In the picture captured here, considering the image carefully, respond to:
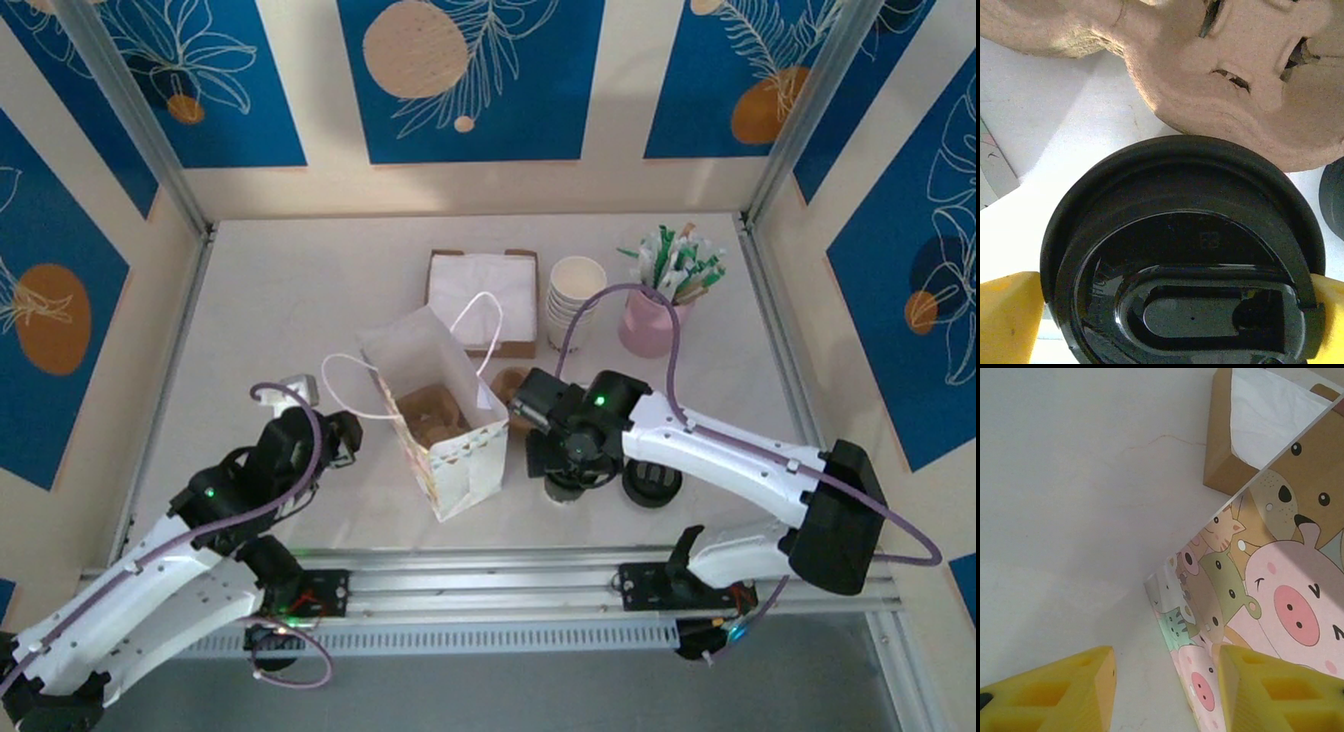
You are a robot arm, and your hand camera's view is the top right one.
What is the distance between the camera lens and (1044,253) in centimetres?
9.1

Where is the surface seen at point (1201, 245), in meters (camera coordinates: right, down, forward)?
(0.010, 0.016, 0.076)

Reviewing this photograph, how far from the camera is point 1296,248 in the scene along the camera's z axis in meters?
0.07

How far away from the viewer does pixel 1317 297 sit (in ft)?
0.26

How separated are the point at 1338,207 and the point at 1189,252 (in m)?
0.14

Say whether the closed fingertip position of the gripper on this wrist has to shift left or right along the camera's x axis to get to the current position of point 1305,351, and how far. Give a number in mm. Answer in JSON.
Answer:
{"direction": "right", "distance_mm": 35}

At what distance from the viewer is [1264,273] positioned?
0.243 ft

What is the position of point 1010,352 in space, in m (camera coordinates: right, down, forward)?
(-0.039, 0.043, 0.076)

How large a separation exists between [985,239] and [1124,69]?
0.15 meters

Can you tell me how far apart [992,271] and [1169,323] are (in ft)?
0.63

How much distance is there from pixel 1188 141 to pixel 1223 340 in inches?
2.15

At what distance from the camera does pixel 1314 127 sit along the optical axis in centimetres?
11.7

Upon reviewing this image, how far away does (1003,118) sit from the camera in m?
0.19

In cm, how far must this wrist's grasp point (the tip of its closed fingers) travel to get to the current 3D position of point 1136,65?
7.6

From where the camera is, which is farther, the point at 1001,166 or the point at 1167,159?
the point at 1001,166

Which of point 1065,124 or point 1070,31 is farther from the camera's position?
point 1065,124

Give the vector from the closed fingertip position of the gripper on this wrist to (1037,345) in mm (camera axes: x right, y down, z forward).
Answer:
(-100, 95, 140)

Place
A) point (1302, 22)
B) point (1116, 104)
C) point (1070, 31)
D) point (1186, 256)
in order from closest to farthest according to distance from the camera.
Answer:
point (1186, 256)
point (1070, 31)
point (1302, 22)
point (1116, 104)

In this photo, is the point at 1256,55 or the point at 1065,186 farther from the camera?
the point at 1065,186

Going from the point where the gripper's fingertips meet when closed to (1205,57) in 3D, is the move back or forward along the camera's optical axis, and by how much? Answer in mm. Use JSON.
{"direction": "forward", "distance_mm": 40}

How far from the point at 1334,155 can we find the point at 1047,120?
0.16m

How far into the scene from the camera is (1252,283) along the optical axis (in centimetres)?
7.3

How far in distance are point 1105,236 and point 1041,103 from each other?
141mm

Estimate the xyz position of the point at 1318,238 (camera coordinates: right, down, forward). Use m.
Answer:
(0.048, 0.017, 0.090)

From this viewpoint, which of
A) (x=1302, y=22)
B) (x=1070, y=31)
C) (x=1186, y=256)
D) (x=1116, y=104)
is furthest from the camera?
(x=1116, y=104)

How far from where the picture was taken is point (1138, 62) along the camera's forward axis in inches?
4.14

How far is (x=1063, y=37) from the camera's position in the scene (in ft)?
0.37
